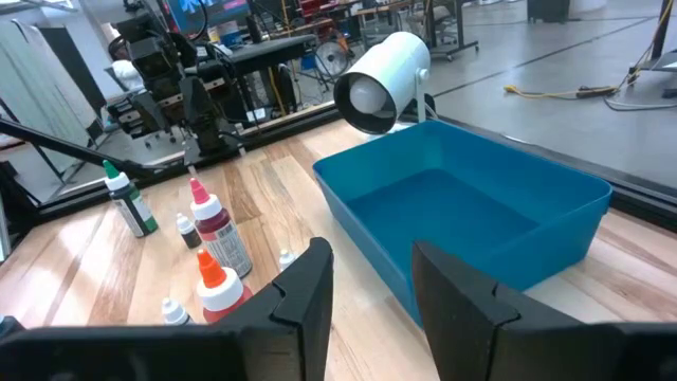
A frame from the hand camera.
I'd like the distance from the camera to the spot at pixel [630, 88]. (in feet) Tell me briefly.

It's 9ft away.

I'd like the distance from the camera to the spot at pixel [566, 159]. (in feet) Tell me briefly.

It's 7ft away.

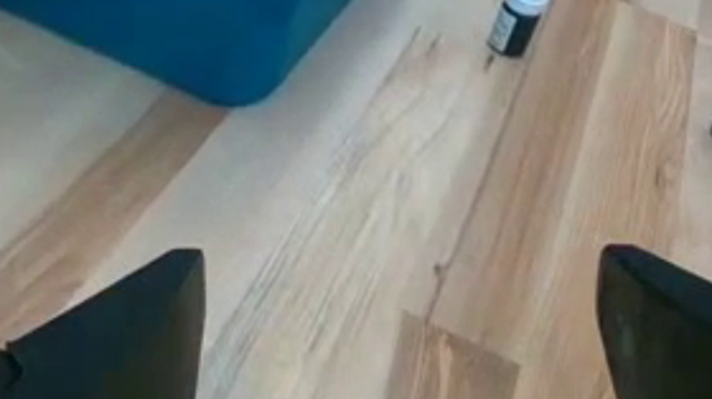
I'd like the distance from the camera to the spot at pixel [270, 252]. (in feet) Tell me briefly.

It's 1ft away.

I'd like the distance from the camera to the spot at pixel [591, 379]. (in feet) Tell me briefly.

It's 1ft away.

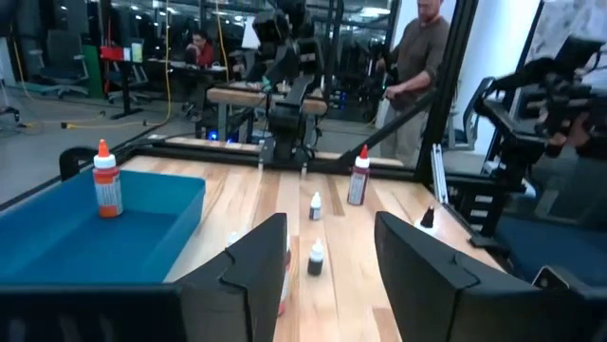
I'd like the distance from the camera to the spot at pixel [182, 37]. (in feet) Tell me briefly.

It's 13ft away.

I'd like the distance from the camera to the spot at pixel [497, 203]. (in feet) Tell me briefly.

It's 3ft away.

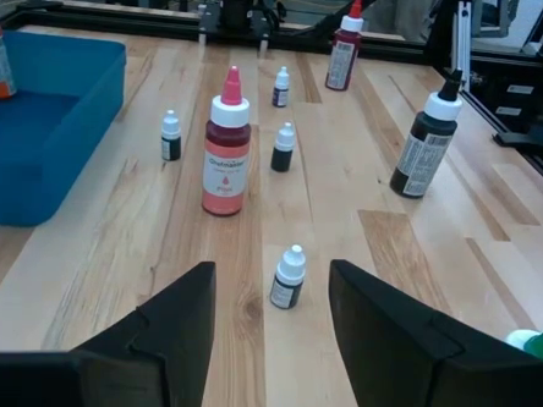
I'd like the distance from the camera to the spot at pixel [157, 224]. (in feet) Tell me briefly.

It's 1ft away.

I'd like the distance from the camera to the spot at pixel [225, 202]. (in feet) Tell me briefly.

It's 1ft away.

